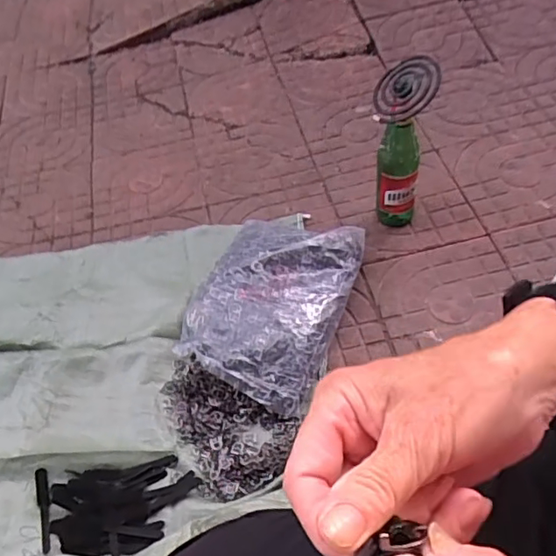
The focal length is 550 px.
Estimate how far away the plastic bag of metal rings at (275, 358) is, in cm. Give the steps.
Endpoints: (302, 217), (206, 497)
Real span ≈ 50.2 cm
Span in pixels = √((302 - 206)² + (497 - 217)²) = 296 px
Distance = focal length × real span / span in pixels = 550 × 50.2 / 296 = 93.3 cm
